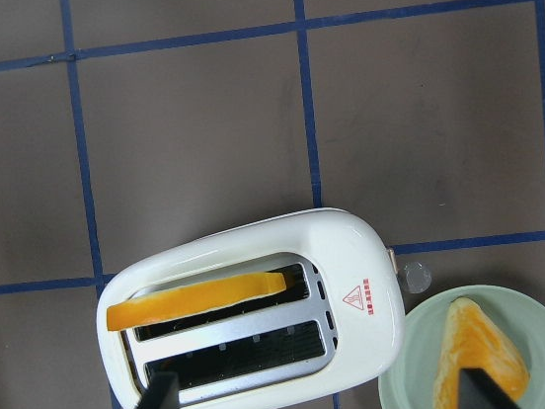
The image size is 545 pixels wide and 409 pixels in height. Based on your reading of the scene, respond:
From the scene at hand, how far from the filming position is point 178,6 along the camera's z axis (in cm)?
48.0

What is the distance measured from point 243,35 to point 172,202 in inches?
7.42

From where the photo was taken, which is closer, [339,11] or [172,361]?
[172,361]

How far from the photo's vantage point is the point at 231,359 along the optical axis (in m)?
0.353

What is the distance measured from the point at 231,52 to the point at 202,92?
5.0 cm

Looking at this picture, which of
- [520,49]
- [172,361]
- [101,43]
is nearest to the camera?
[172,361]

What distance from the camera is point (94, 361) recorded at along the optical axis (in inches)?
20.15

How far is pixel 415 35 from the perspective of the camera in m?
0.463

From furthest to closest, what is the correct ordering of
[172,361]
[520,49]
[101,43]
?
[101,43] → [520,49] → [172,361]

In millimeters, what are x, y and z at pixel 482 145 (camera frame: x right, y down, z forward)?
(213, -60, 464)

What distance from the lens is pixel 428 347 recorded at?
478 mm

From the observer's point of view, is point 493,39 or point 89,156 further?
point 89,156

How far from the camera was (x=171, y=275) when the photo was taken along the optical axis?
0.329 m

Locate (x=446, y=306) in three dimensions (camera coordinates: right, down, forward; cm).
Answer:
(17.9, 10.5, 46.7)

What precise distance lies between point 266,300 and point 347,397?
225 mm

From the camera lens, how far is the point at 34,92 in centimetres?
49.7

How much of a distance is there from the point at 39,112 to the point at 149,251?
0.620 ft

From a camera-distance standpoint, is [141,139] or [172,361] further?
[141,139]

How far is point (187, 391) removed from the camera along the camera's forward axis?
0.333m

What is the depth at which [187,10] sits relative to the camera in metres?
0.479

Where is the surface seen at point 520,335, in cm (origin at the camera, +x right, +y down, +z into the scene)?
(25.8, 13.6, 46.9)

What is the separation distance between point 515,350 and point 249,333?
291 millimetres

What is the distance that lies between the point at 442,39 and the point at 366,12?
0.265 feet
